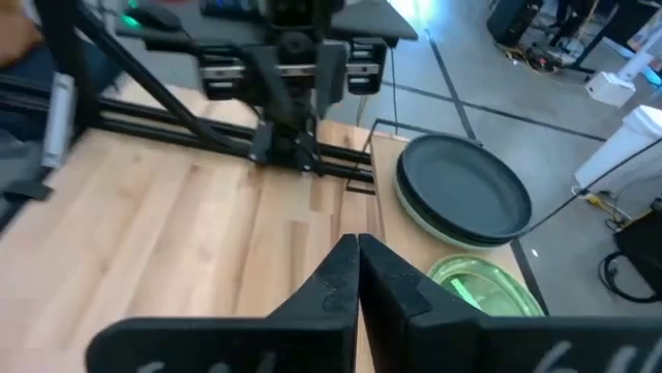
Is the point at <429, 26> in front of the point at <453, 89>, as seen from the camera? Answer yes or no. no
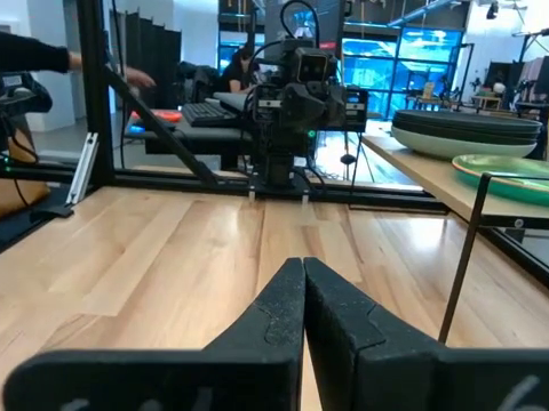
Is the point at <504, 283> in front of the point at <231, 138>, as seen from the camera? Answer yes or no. yes
